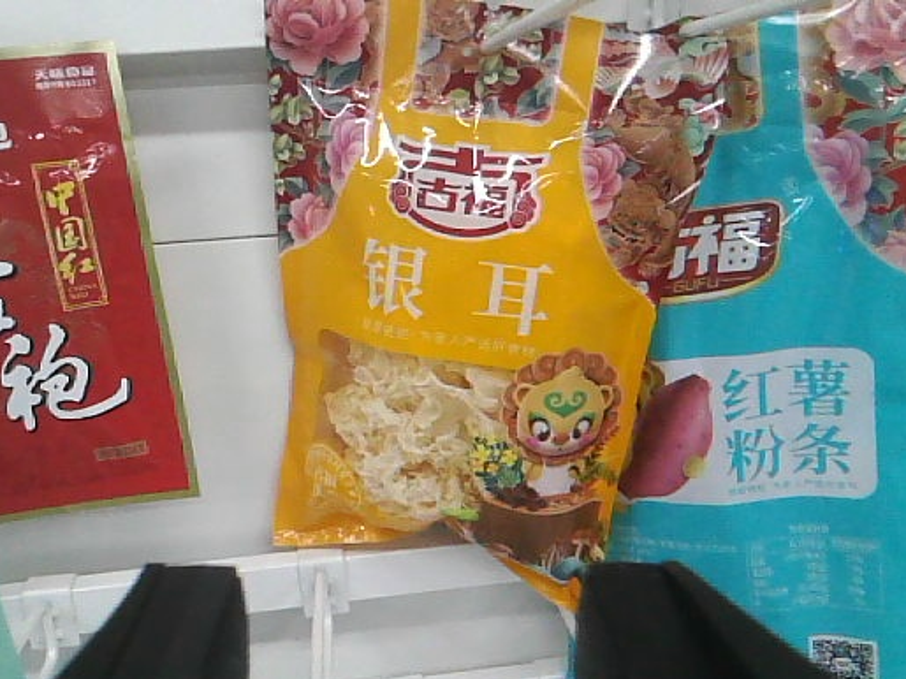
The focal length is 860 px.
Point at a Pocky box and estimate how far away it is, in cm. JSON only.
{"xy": [481, 203], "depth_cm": 37.9}
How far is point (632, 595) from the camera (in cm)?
11.3
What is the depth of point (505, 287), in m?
0.385
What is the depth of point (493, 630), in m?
0.541
